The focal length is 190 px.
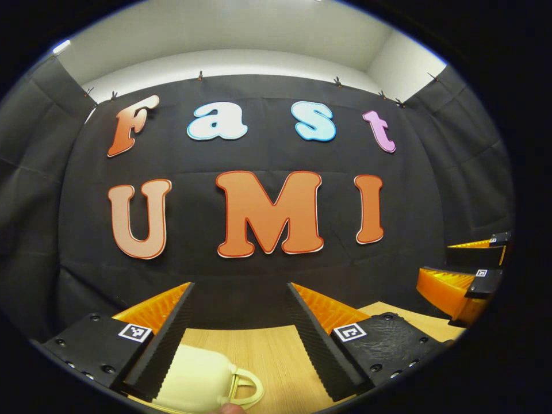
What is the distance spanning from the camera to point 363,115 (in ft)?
2.522

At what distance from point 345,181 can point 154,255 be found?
0.812m

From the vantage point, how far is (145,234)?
0.551m

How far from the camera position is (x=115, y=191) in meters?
0.535

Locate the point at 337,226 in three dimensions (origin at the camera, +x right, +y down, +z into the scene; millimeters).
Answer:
(243, 82, 687)

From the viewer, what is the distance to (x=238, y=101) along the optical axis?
2.170ft

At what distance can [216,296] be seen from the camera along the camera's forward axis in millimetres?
586

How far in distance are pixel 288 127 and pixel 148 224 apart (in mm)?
701

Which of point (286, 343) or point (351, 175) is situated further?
point (351, 175)

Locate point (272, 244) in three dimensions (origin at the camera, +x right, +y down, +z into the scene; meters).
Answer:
(-0.010, 0.149, 0.640)

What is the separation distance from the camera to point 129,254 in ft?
1.726

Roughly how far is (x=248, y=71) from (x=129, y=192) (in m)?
0.875

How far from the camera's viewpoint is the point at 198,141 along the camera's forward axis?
61.6 cm

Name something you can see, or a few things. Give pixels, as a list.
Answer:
- wooden table (275,351)
- small cream suitcase (197,379)
- loop handle (247,388)

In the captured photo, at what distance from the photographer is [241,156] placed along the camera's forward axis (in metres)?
0.641

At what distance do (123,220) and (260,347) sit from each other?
0.760m

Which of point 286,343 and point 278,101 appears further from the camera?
point 278,101
